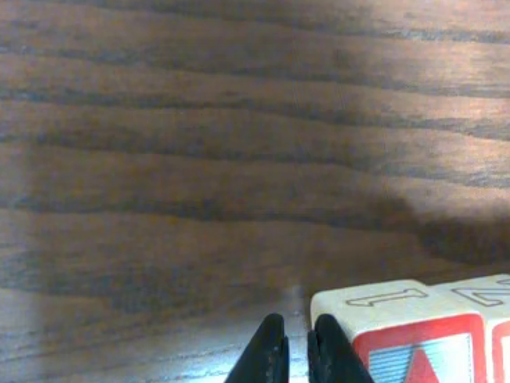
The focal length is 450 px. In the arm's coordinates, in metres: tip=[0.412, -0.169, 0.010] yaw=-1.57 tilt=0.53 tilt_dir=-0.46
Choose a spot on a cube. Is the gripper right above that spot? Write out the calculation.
Cube: pixel (413, 329)
Going straight down, the gripper lands at: (274, 319)
Error right in the image ≈ 0.021 m
Error up in the image ≈ 0.005 m, after correcting for the viewing angle (in raw pixels, the point is below the landing spot)
Image right, in the arm's axes = (cos(yaw), sin(yaw)) = (cos(-1.57), sin(-1.57)) = (0.001, -1.000)
Image up, in the arm's axes = (-sin(yaw), cos(yaw)) = (1.000, 0.001)
Move = error right × image right + error up × image up = 0.021 × (0.001, -1.000) + 0.005 × (1.000, 0.001) = (0.005, -0.021) m
Target = tip + move = (0.412, -0.169) + (0.005, -0.021) = (0.417, -0.190) m
Length of the move = √(0.005² + (-0.021)²) = 0.022 m
Lined up (within 0.02 m)? 0.022 ≥ 0.02, so no
